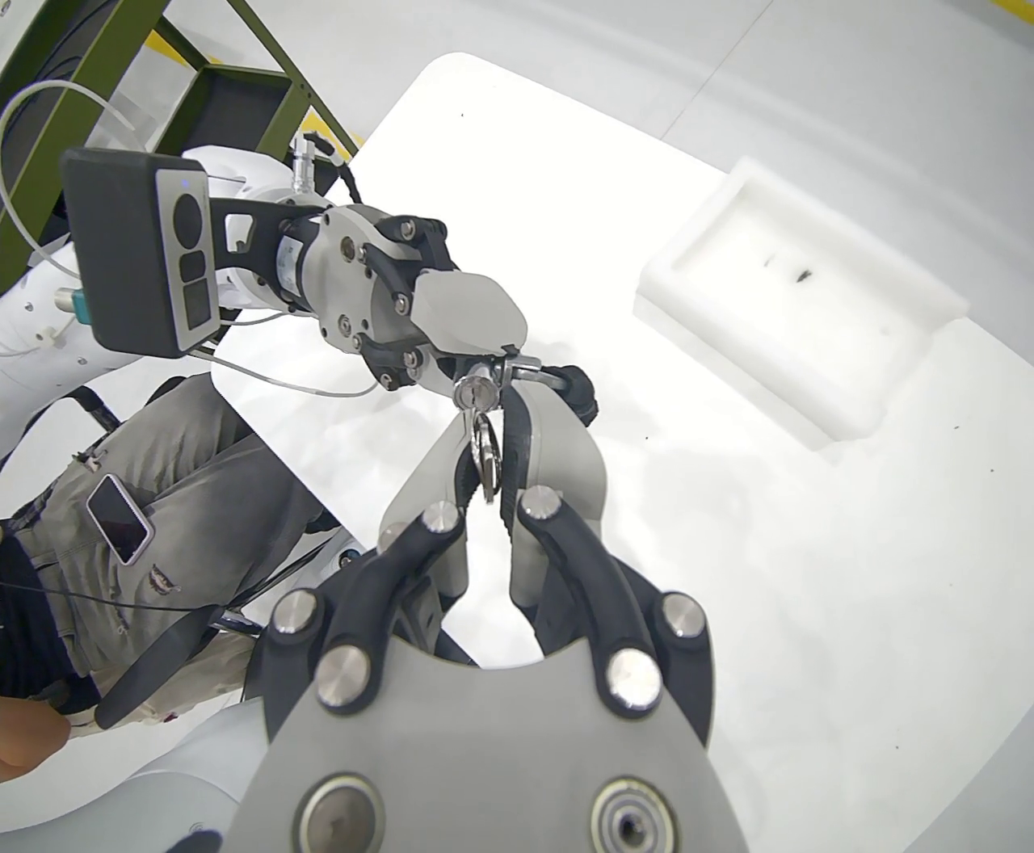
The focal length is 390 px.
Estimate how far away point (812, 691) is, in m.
0.34
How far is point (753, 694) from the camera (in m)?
0.35
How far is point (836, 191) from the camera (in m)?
0.94
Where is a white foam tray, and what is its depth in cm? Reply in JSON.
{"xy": [809, 403], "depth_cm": 34.8}
